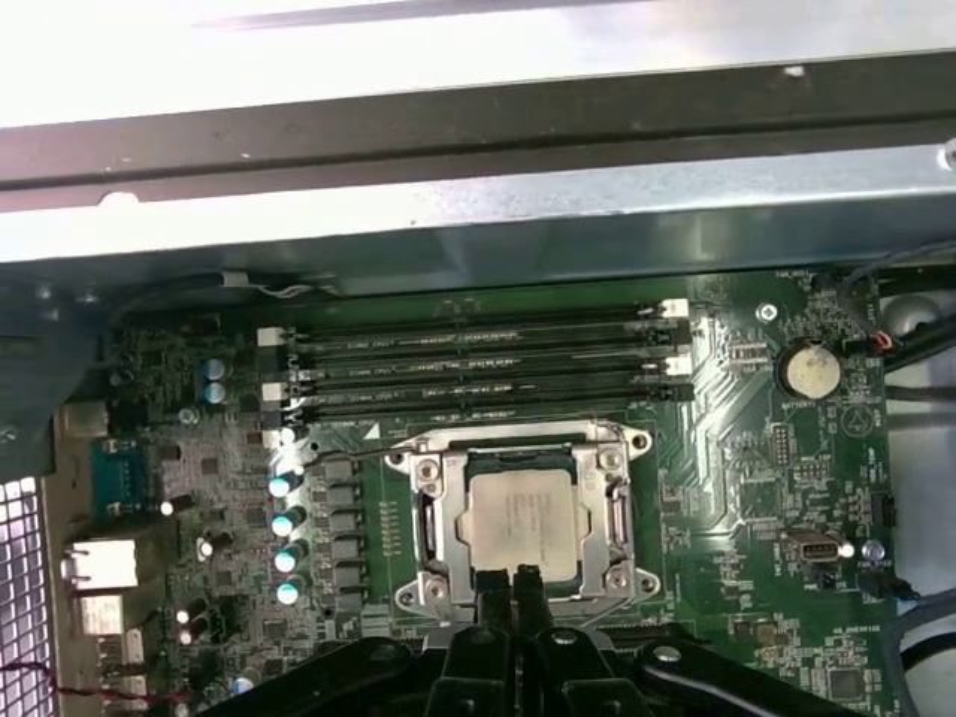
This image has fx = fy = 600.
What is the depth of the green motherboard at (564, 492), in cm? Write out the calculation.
Real span ≈ 30.3 cm
Endpoints: (96, 492), (889, 492)
Apparent span = 889 - 96 = 793 px
Depth = focal length * real span / apparent span = 600 * 30.3 / 793 = 22.9 cm
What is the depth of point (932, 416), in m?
0.241
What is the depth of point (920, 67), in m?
0.077
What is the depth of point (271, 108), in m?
0.080
